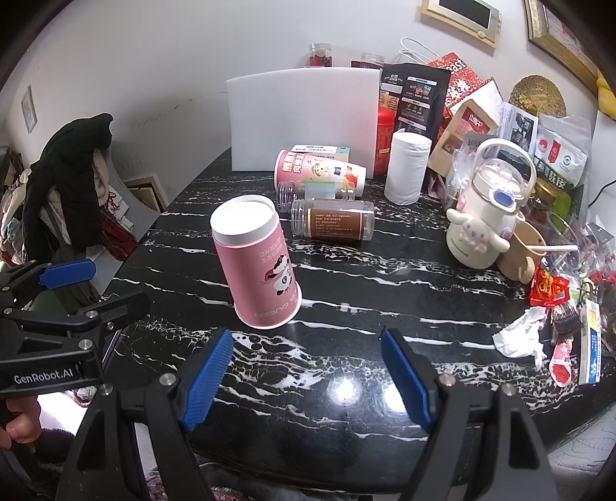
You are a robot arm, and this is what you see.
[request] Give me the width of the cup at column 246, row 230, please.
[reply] Approximately 6.6 cm
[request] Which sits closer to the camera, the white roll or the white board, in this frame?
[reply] The white roll
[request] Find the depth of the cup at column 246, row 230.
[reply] Approximately 18.7 cm
